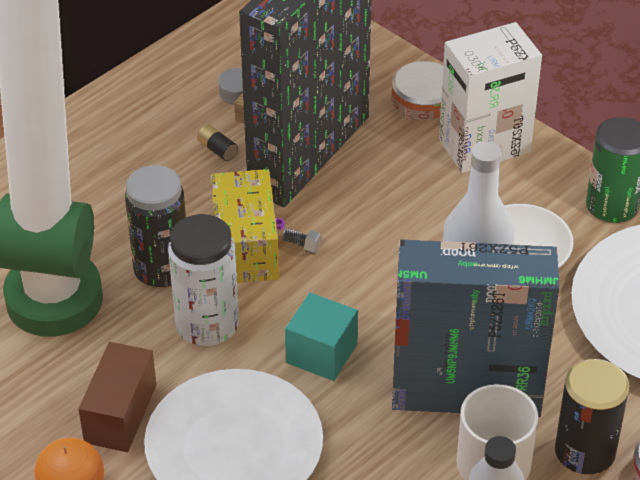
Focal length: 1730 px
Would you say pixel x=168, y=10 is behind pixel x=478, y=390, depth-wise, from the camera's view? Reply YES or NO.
YES.
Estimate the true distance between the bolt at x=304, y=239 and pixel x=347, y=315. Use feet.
0.6 ft.
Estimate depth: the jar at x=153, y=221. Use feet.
6.4 ft.
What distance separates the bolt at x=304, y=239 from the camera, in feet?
6.8 ft.
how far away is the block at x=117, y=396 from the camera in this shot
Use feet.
6.1 ft.
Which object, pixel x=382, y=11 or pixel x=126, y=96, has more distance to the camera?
Pixel x=382, y=11.
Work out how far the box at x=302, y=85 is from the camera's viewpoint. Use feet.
6.7 ft.
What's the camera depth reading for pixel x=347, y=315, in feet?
6.3 ft.
